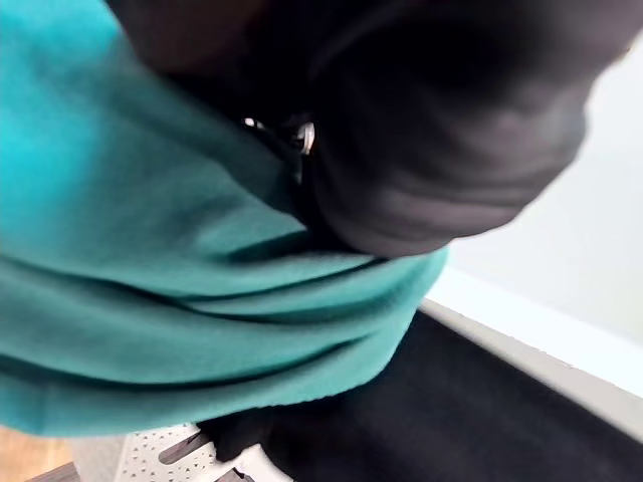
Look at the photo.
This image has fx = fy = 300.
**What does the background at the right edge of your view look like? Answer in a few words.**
A plain, pale wall

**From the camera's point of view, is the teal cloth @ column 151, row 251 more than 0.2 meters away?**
No.

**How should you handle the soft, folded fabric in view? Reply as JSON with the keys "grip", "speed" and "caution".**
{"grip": "gentle pinch on a loose fold", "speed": "slow", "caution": "someone may be wearing it, so don't pull until you're sure it's free"}

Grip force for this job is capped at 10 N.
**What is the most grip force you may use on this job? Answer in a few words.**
10 N

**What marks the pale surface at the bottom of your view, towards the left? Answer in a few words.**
Rows of small dark dots

